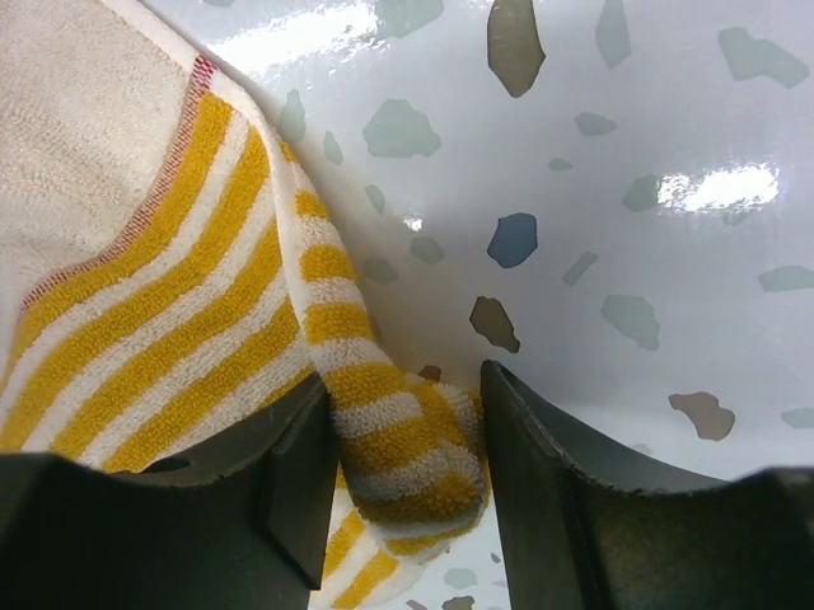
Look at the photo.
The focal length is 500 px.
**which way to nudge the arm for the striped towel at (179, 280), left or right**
left

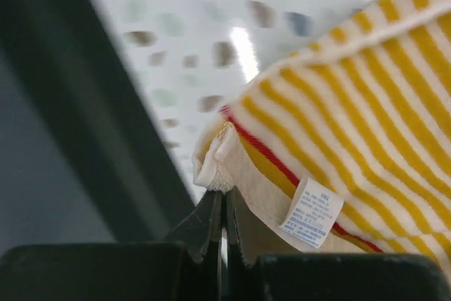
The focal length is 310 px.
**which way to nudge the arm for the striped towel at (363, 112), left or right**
right

